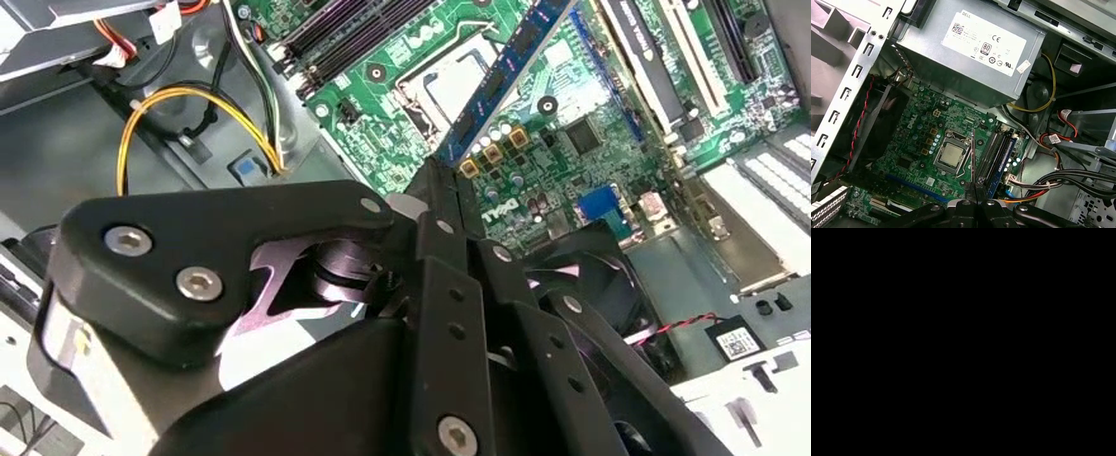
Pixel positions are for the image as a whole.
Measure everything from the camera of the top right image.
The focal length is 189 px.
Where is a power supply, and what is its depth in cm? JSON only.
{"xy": [968, 53], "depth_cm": 18.8}
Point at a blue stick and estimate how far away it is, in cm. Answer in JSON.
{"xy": [1005, 162], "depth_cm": 30.6}
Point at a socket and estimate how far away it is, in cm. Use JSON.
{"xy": [950, 157], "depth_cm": 31.9}
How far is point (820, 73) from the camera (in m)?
0.318
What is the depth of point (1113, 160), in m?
0.248
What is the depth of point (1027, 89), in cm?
35.2
